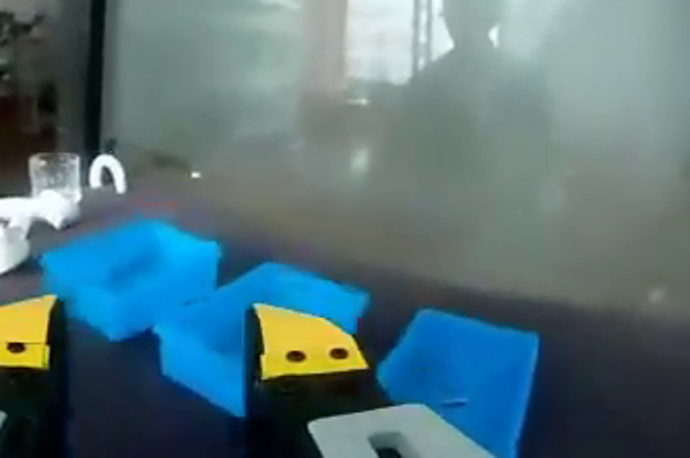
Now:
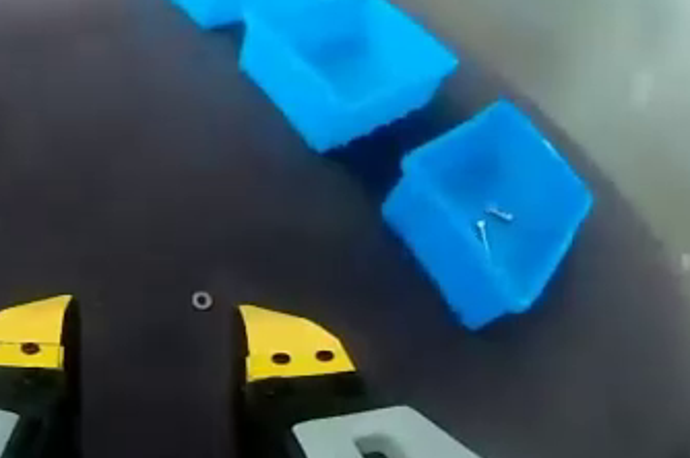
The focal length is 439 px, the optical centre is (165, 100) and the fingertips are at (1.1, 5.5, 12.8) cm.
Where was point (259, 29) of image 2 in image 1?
[173, 340]
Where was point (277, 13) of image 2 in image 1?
[186, 316]
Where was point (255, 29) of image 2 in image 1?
[170, 339]
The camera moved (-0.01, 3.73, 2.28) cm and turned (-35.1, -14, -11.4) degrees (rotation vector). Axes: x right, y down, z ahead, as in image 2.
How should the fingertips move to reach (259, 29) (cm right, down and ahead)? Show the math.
Same point in image 1: (173, 340)
Lens distortion: too large to triangulate
Estimated depth ≈ 31.6 cm
Right of the camera ≈ 6.9 cm
Down from the camera ≈ -5.2 cm
From the fingertips = (right, down, depth) − fingertips = (6.9, -5.2, 31.6) − (1.1, 5.5, 12.8) = (5.8, -10.7, 18.8) cm
Between the fingers? no
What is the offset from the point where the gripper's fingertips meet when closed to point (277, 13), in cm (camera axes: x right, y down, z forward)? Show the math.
Same point in image 1: (186, 316)
Lens distortion: too large to triangulate
Estimated depth ≈ 33.9 cm
Right of the camera ≈ 9.0 cm
Down from the camera ≈ -7.0 cm
From the fingertips = (right, down, depth) − fingertips = (9.0, -7.0, 33.9) − (1.1, 5.5, 12.8) = (7.9, -12.5, 21.1) cm
Between the fingers? no
